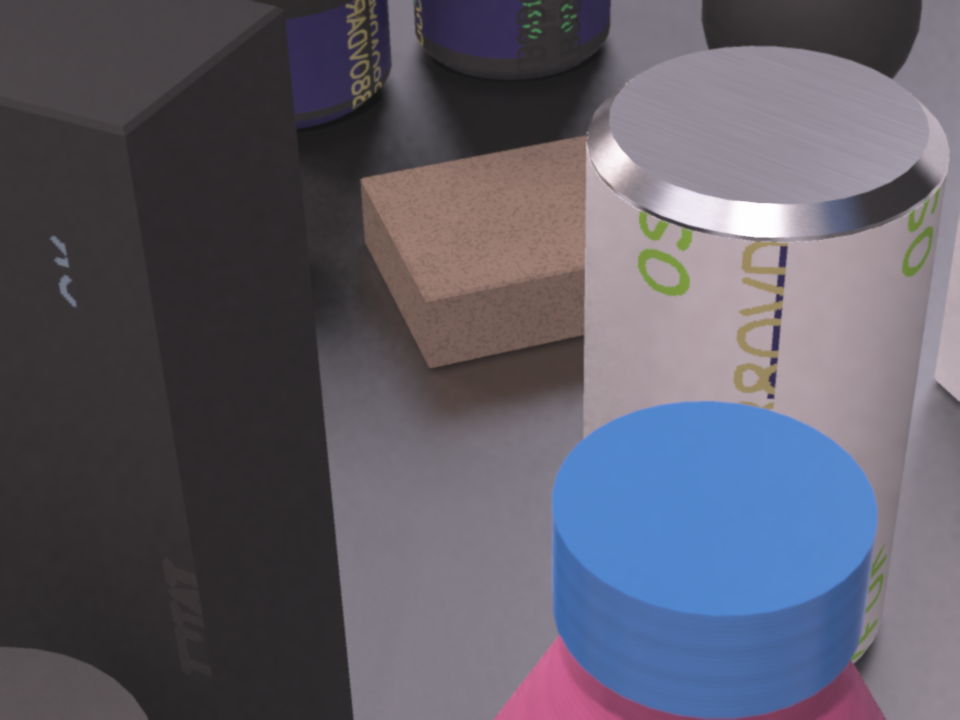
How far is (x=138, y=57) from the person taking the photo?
9.83 inches

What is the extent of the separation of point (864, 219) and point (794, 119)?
0.031 metres

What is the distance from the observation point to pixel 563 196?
50.7 centimetres

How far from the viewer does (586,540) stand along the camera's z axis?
168mm

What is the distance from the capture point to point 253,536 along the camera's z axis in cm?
29.4

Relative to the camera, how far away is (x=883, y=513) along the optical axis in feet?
1.210

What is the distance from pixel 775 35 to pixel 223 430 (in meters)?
0.313

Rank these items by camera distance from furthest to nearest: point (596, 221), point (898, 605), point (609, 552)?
point (898, 605) > point (596, 221) > point (609, 552)

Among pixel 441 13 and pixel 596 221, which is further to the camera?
pixel 441 13

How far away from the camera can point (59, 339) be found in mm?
263

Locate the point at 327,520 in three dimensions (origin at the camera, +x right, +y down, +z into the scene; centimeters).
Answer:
(-2.6, 2.7, 31.7)

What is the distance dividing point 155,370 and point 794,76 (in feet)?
0.497

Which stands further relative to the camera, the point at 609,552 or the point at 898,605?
the point at 898,605

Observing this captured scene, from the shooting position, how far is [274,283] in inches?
10.99

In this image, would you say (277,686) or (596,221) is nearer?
(277,686)

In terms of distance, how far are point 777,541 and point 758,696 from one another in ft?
0.046

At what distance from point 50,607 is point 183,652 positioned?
26 millimetres

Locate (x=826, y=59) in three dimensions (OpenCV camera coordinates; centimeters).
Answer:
(6.7, -5.8, 35.7)

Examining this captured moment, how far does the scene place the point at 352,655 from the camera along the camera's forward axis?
0.402m

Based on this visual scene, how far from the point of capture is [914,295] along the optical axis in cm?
33.7

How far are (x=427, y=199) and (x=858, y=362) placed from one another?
7.71 inches

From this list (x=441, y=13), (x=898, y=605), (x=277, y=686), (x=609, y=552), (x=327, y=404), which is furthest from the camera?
(x=441, y=13)

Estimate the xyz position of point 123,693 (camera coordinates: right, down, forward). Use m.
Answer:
(-0.053, 0.049, 0.274)
